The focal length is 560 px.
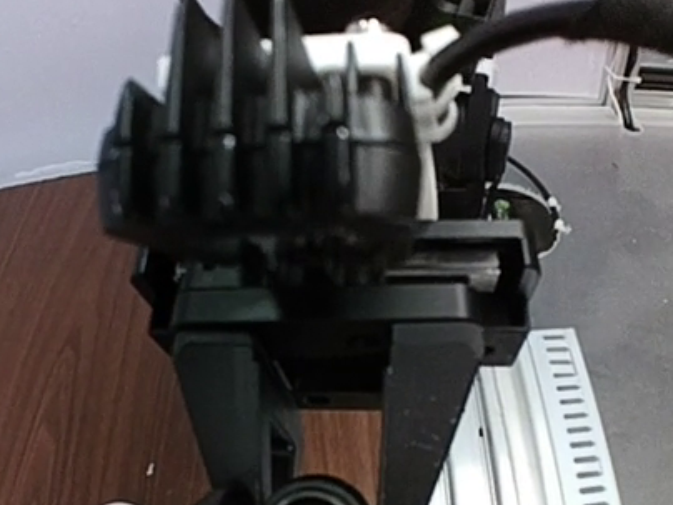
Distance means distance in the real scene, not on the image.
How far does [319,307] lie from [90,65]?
585 millimetres

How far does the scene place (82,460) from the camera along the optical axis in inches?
14.03

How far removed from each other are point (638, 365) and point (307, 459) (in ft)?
0.830

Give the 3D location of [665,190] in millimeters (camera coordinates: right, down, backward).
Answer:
(334, -69, -505)

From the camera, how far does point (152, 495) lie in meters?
0.337

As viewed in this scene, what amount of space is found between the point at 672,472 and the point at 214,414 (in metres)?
0.341

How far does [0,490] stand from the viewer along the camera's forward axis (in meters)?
0.339

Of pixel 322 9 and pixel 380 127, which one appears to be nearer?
pixel 380 127

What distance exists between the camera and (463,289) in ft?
0.390

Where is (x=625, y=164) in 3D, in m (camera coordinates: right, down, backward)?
(0.304, -0.098, -0.536)

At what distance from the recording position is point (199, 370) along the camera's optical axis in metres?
0.118

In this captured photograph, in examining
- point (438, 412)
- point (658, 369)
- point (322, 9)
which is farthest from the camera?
point (658, 369)

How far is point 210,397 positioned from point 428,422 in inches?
1.85

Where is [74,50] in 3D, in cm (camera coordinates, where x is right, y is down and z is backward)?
(-29.2, -23.7, -56.5)

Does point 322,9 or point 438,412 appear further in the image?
point 322,9

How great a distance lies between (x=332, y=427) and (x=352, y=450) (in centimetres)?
2.2

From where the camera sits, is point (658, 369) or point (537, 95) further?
point (537, 95)

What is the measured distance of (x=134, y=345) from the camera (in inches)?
16.86

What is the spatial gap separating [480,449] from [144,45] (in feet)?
1.710

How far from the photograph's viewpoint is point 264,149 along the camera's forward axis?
5.0cm

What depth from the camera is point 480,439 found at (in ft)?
1.150

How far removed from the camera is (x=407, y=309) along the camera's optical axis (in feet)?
0.387

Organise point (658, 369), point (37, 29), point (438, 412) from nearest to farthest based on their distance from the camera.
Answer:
point (438, 412)
point (658, 369)
point (37, 29)
